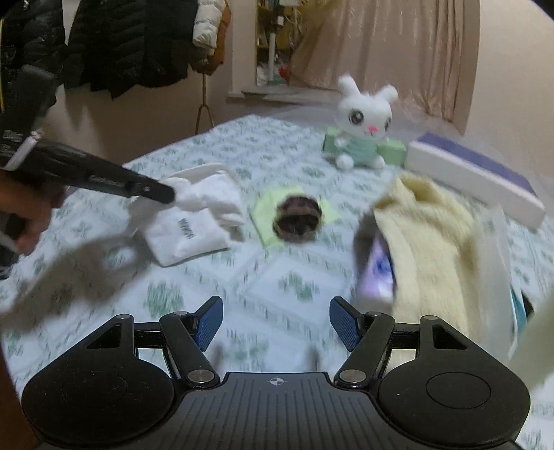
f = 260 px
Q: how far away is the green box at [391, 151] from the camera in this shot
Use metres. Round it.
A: Approximately 0.50 m
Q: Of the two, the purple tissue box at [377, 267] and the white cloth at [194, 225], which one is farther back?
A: The white cloth
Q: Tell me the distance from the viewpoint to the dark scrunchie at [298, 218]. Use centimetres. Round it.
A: Approximately 28 cm
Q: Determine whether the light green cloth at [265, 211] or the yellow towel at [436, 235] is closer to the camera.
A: The yellow towel
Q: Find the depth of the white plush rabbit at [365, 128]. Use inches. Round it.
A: Approximately 16 in
